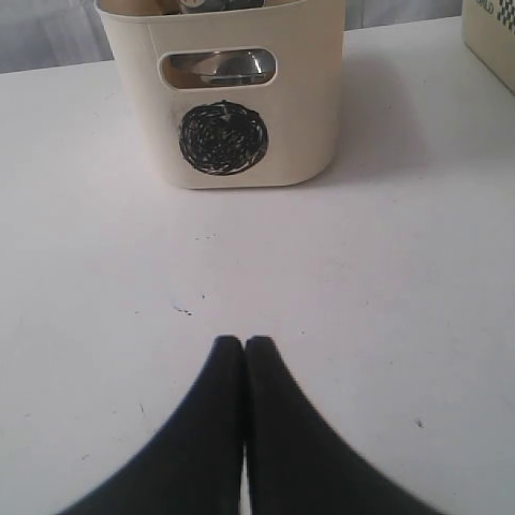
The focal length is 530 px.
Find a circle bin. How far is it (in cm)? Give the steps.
Position in the image: (234, 90)
Edge pixels: (129, 94), (339, 94)
Apparent size = 339 - 129 = 210 px
Actual size: about 15.4 cm
Depth = focal length * actual size / apparent size = 530 * 15.4 / 210 = 38.9 cm
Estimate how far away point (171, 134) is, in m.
0.395
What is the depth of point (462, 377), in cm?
27.3
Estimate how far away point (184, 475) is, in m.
0.067
